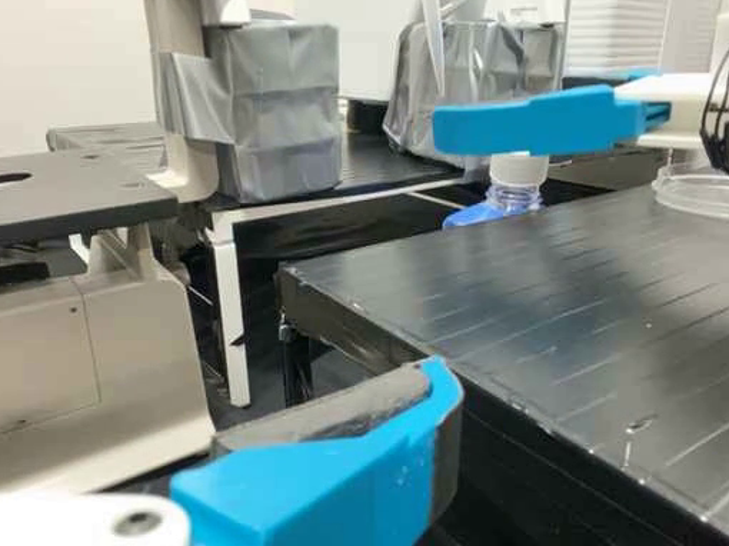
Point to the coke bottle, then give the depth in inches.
No coke bottle in view.
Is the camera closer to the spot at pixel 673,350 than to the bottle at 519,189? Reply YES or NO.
YES.
